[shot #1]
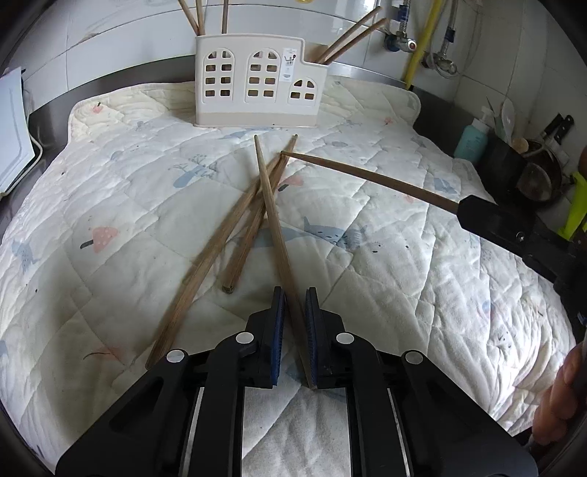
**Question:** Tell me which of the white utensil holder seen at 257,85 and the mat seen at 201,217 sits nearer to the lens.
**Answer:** the mat

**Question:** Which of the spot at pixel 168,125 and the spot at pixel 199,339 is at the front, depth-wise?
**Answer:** the spot at pixel 199,339

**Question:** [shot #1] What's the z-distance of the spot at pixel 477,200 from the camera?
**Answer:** 8.5 cm

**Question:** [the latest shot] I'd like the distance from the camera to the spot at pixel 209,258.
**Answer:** 13.4 cm

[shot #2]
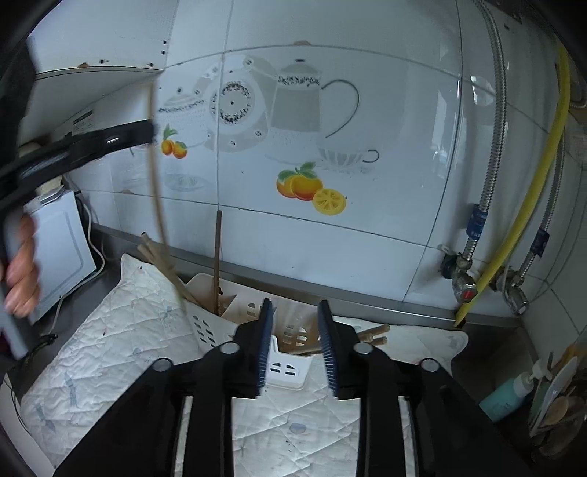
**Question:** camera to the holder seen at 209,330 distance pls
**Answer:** 28.6 cm

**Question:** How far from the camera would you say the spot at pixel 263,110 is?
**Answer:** 26.0 cm

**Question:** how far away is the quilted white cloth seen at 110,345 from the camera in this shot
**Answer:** 30.5 cm

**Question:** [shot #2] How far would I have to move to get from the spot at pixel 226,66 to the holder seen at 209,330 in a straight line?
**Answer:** 37.9 cm

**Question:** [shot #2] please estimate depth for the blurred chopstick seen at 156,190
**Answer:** 37.2 cm

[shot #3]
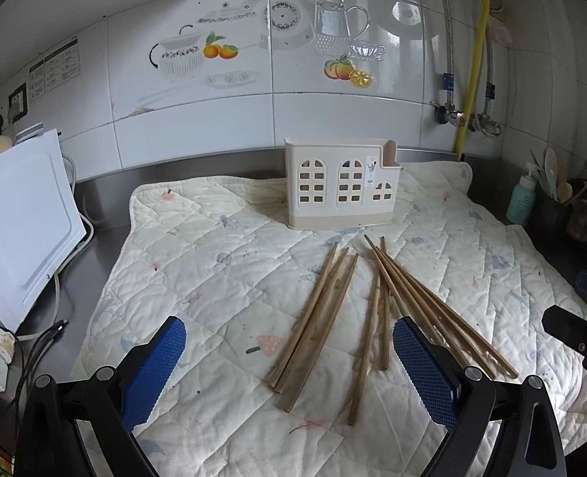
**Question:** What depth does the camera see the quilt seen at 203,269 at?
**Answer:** 33.8 cm

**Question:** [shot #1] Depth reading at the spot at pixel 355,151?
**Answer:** 28.3 cm

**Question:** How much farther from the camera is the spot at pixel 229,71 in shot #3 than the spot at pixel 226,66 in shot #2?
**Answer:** 15.7 cm

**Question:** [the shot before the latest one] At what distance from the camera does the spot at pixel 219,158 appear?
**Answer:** 31.0 cm

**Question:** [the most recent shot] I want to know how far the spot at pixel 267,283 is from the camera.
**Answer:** 31.4 cm

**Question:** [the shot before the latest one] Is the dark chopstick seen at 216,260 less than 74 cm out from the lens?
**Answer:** yes

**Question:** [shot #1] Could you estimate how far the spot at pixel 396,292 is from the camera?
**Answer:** 13.7 cm

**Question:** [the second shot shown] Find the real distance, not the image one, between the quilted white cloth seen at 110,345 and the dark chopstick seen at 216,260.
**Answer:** 30.5 cm

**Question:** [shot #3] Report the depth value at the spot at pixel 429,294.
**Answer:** 28.3 cm

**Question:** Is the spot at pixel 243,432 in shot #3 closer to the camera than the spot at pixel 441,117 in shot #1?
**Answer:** yes

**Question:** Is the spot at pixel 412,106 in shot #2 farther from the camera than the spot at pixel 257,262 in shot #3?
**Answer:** no

